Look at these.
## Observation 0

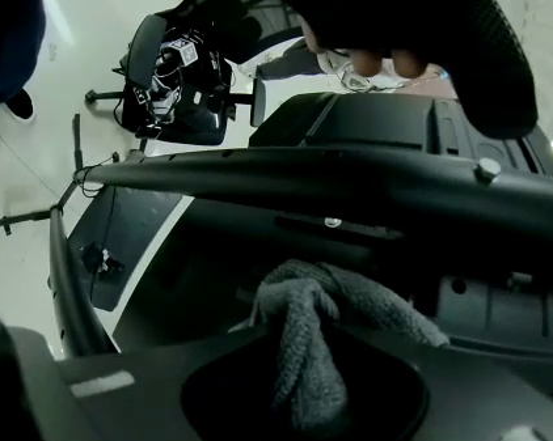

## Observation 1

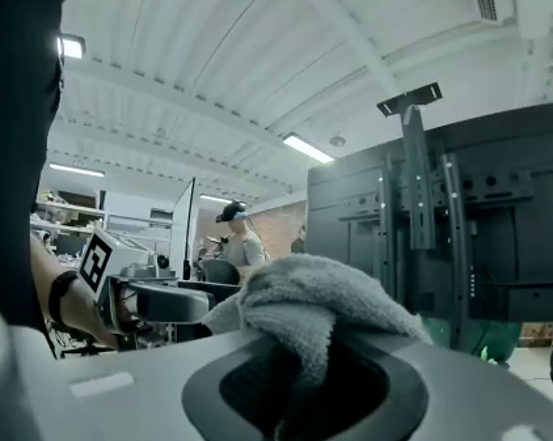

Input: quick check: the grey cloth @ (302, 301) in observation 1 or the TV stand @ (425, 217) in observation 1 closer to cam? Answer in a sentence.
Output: Between the grey cloth @ (302, 301) in observation 1 and the TV stand @ (425, 217) in observation 1, the one more in the foreground is the grey cloth.
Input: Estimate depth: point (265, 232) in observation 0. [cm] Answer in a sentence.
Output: In camera coordinates, point (265, 232) in observation 0 has a depth of 23.5 centimetres.
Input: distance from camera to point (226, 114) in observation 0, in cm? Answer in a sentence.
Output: The depth of point (226, 114) in observation 0 is 92.7 centimetres.
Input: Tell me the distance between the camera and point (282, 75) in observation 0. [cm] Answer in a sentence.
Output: The range from the camera to point (282, 75) in observation 0 is 149.0 centimetres.
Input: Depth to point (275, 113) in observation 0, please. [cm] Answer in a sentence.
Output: Looking through the camera, point (275, 113) in observation 0 is about 47.4 centimetres away.
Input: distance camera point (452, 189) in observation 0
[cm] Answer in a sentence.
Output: The camera's distance to point (452, 189) in observation 0 comes out to 8.9 centimetres.
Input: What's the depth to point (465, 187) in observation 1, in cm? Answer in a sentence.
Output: The picture puts point (465, 187) in observation 1 at a depth of 40.2 centimetres.
